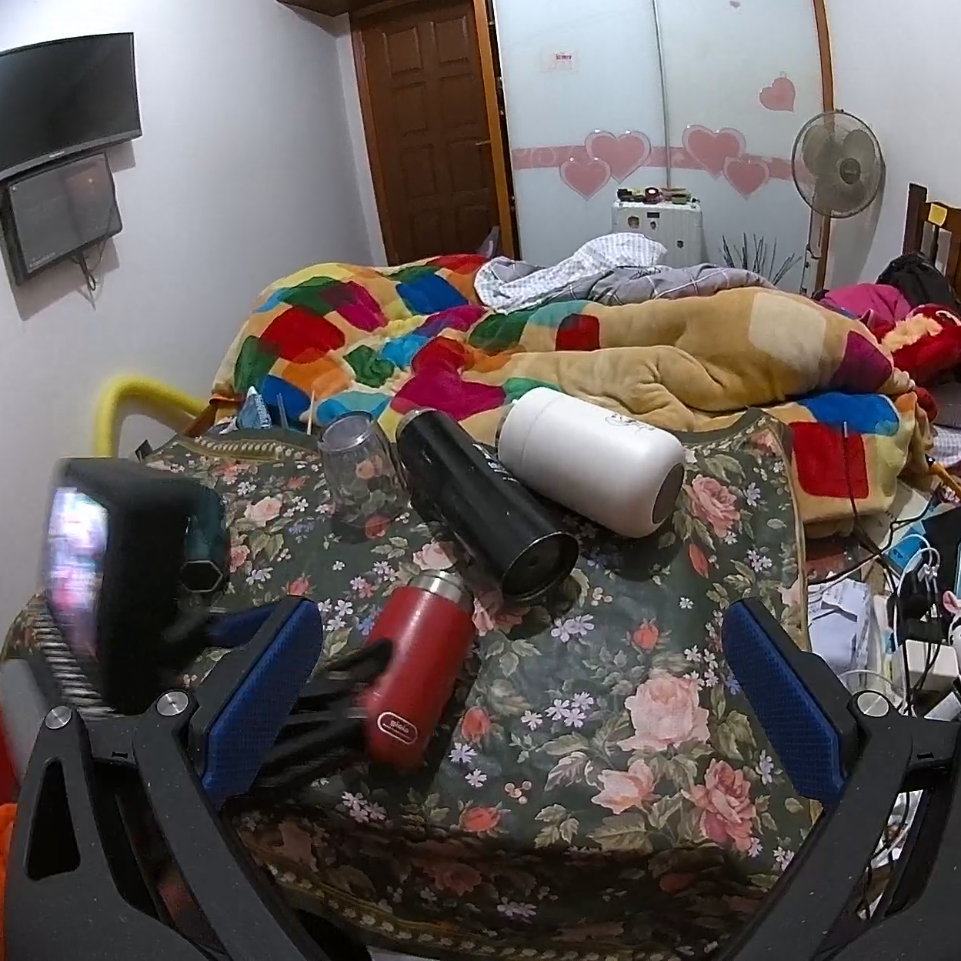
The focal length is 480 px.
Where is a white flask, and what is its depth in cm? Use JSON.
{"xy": [615, 469], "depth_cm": 31.6}
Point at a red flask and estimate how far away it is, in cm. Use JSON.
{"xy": [423, 618], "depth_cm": 26.4}
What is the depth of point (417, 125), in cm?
219.4
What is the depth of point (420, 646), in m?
0.25
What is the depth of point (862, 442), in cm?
51.1
